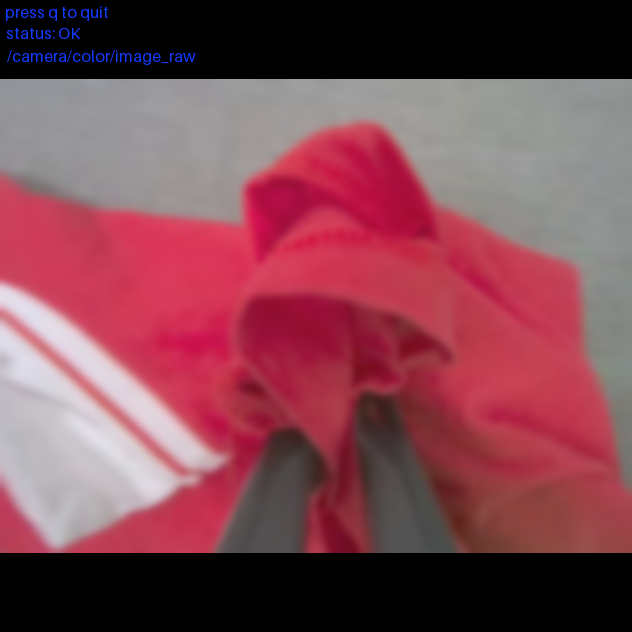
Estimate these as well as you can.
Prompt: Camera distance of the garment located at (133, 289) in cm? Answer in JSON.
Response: {"estimate_cm": 16.9}

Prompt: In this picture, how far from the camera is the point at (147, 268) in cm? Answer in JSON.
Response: {"estimate_cm": 17.3}

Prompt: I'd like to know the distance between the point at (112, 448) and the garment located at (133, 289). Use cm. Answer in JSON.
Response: {"estimate_cm": 6.0}

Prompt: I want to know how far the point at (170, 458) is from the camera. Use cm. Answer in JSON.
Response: {"estimate_cm": 14.6}

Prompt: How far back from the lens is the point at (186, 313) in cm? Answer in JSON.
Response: {"estimate_cm": 16.4}

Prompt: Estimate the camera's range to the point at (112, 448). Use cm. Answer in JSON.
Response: {"estimate_cm": 14.8}

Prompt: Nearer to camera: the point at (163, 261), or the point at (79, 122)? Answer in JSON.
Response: {"estimate": "point at (163, 261)"}

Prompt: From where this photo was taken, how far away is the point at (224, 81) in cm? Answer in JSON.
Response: {"estimate_cm": 21.9}

